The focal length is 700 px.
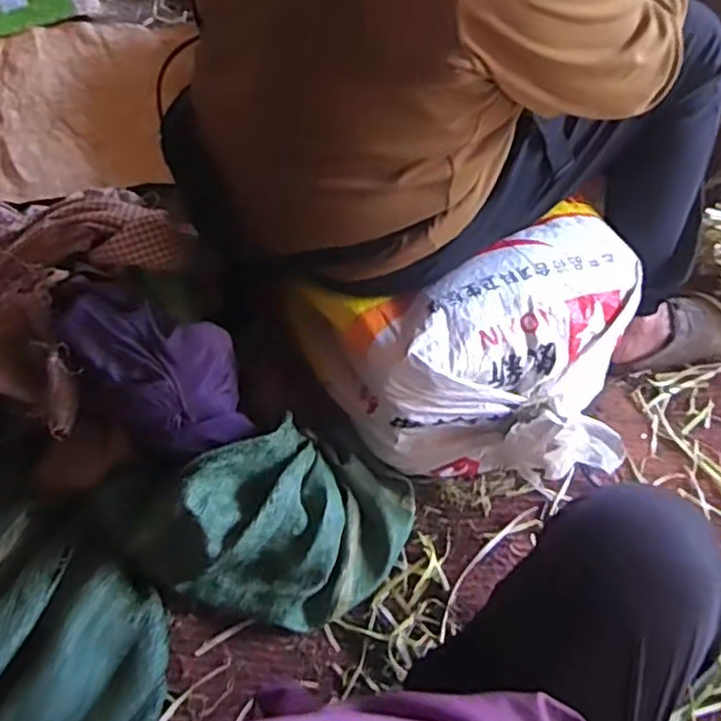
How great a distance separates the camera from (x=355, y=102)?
0.641 m

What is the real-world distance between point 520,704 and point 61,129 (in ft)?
4.328

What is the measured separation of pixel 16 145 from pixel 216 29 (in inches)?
31.45

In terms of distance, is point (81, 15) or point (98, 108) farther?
point (81, 15)

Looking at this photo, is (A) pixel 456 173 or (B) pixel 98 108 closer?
(A) pixel 456 173

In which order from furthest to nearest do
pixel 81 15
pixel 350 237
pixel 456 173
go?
1. pixel 81 15
2. pixel 350 237
3. pixel 456 173

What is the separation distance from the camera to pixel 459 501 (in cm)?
90.1

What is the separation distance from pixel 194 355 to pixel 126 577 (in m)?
0.267

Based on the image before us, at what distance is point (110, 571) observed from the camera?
770 mm

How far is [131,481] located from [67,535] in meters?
0.102

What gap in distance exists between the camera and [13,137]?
130.6cm

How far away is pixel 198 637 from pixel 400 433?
0.329m

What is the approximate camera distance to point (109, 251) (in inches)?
34.95

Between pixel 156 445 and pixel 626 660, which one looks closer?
pixel 626 660

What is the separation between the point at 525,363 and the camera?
2.598 ft

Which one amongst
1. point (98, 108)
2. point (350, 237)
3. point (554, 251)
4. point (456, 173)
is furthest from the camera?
point (98, 108)

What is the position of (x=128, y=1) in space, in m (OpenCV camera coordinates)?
(-0.563, -0.872, 1.698)

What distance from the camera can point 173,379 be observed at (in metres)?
0.760

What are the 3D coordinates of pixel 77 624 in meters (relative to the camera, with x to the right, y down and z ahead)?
(-0.292, 0.273, 0.722)

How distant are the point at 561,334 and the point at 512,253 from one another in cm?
11.3

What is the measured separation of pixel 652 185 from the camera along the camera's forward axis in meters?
0.915

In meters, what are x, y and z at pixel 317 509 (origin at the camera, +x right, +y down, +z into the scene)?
(-0.049, 0.171, 0.801)

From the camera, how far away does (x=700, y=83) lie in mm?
851
